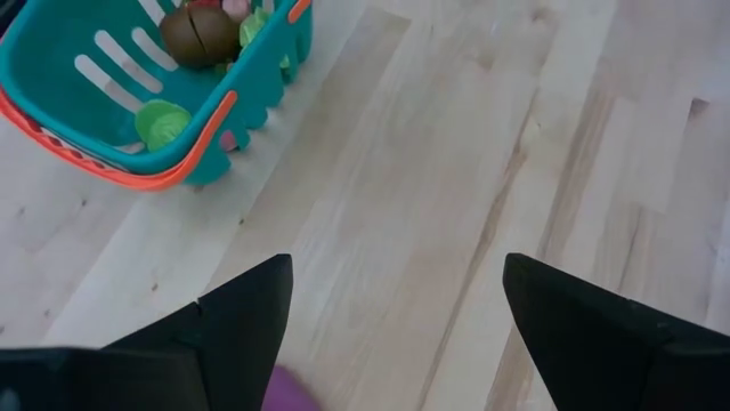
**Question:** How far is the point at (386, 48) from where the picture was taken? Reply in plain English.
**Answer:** I'd estimate 367 millimeters.

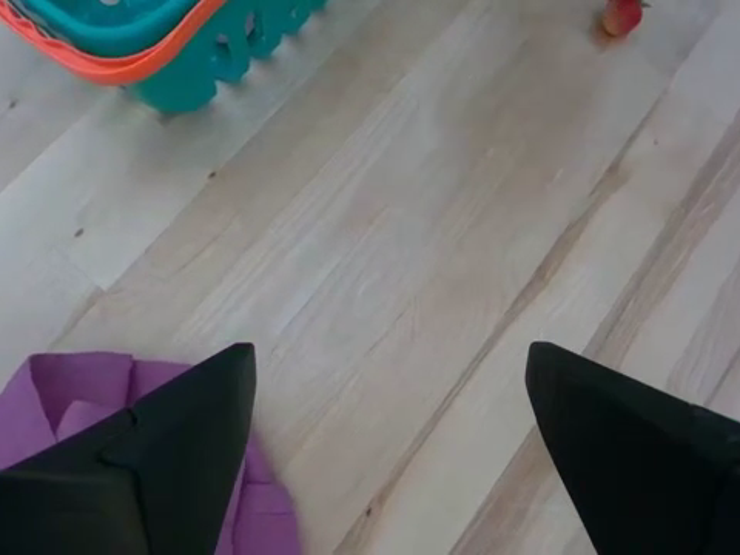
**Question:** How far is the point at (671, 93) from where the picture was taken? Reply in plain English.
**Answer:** I'd estimate 339 millimeters.

